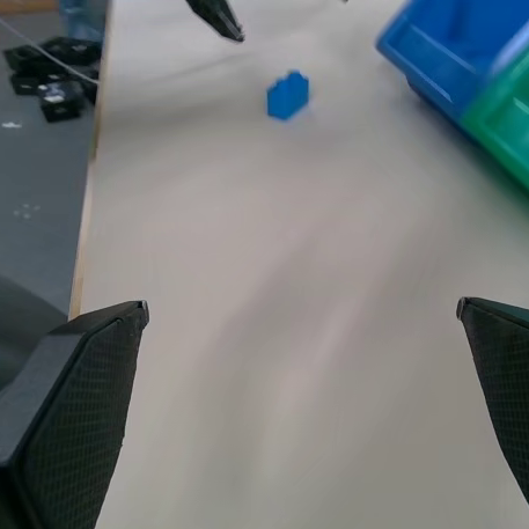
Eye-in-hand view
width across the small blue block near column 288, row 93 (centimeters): 2.3
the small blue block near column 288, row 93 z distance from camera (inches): 11.5
